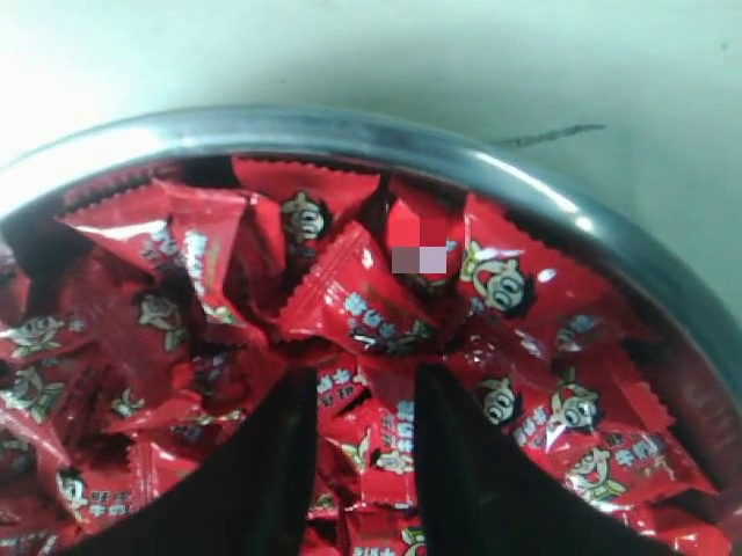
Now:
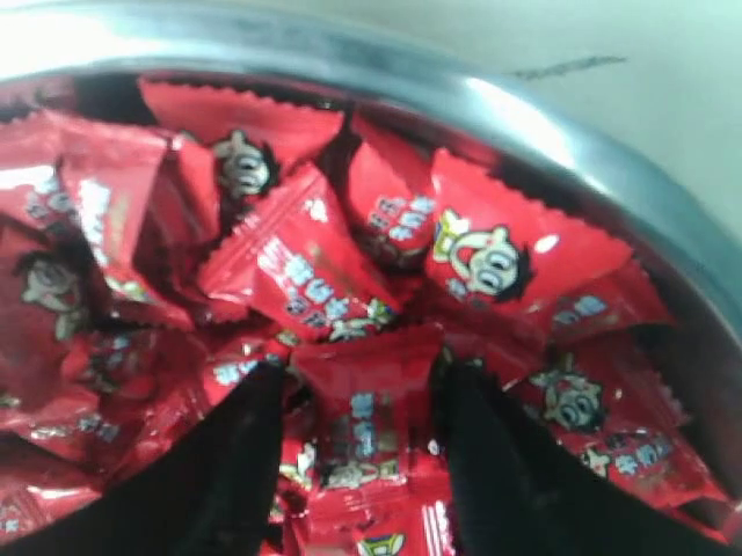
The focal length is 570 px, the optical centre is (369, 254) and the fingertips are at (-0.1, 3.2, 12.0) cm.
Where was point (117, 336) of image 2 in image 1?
[215, 356]
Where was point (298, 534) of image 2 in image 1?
[350, 525]
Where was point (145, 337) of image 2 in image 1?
[236, 355]
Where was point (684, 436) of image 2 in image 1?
[672, 434]
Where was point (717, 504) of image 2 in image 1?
[706, 496]
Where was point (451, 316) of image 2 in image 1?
[475, 331]
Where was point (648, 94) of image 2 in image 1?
[628, 155]
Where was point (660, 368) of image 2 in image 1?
[648, 379]
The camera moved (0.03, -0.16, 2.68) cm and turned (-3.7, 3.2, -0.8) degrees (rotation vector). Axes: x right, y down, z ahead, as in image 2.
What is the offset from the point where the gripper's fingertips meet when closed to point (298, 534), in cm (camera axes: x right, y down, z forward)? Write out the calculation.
Match in image 1: (350, 525)
Lens distortion: small
With the camera's turn undone = (350, 525) rotated by (3.7, -3.2, 0.8) degrees = (316, 482)
Parallax in y = 482 - 534 = -52 px
Pixels from centre = 482 - 254 = 228 px
Depth = (focal length · move down - pixels from centre · move ahead) / parallax = (570 · (-0.16) - 228 · 2.68) / (-52) = (-91.2 - 611.04) / (-52) = -702.24 / (-52) = 13.5 cm
Right of the camera = (x - centre x) · depth / focal length = (298 - 369) · 13.5 / 570 = -1.7 cm
Down from the camera = (y - centre y) · depth / focal length = (534 - 254) · 13.5 / 570 = 6.6 cm
From the fingertips = (right, down, depth) - fingertips = (-1.7, 6.6, 13.5) - (-0.1, 3.2, 12.0) = (-1.6, 3.4, 1.5) cm
Would the fingertips close on that exact spot? no
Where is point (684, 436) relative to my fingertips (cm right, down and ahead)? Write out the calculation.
Match in image 1: (672, 434)
Lens distortion: small
With the camera's turn undone = (672, 434) rotated by (3.7, -3.2, 0.8) degrees = (625, 394)
Parallax in x = 625 - 684 = -59 px
Pixels from centre = 625 - 369 = 256 px
Depth = (focal length · move right - pixels from centre · move ahead) / parallax = (570 · 0.03 - 256 · 2.68) / (-59) = (17.1 - 686.08) / (-59) = -668.98 / (-59) = 11.3 cm
Right of the camera = (x - centre x) · depth / focal length = (684 - 369) · 11.3 / 570 = 6.2 cm
Down from the camera = (y - centre y) · depth / focal length = (436 - 254) · 11.3 / 570 = 3.6 cm
From the fingertips = (right, down, depth) - fingertips = (6.2, 3.6, 11.3) - (-0.1, 3.2, 12.0) = (6.3, 0.4, -0.7) cm
Would the fingertips close on that exact spot? no
